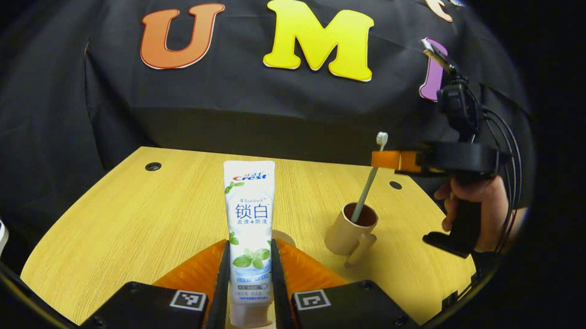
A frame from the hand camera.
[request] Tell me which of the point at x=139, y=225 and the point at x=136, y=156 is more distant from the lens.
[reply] point at x=136, y=156
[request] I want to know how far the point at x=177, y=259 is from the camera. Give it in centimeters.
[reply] 25.2
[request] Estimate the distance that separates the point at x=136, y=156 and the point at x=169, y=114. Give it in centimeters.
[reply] 19.7
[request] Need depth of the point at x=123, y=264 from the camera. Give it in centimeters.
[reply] 19.2
